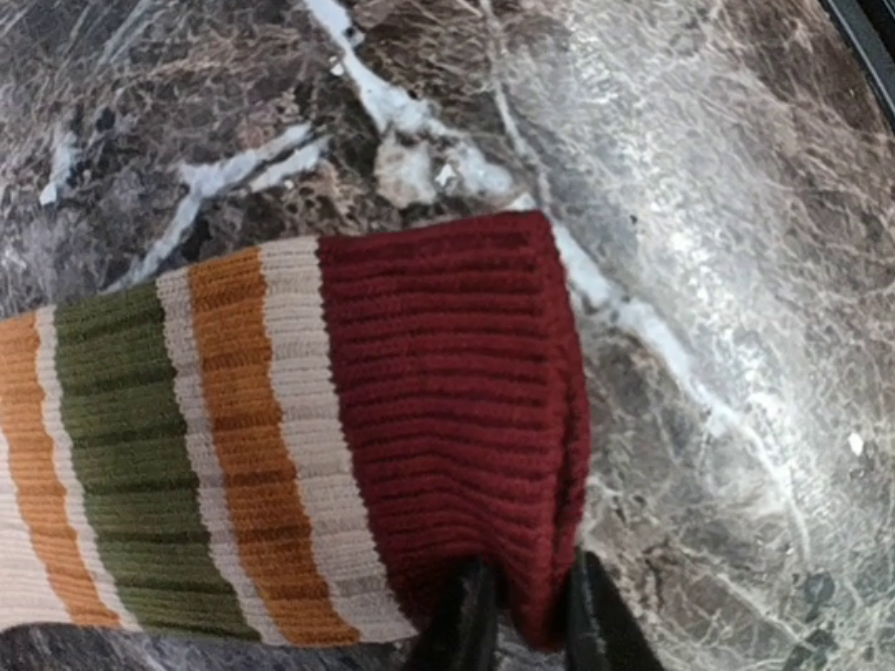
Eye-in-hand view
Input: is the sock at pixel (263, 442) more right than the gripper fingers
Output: Nope
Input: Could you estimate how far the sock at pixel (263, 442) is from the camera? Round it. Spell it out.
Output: Four inches
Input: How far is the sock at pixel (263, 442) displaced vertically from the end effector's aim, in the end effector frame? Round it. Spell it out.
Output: Up one inch
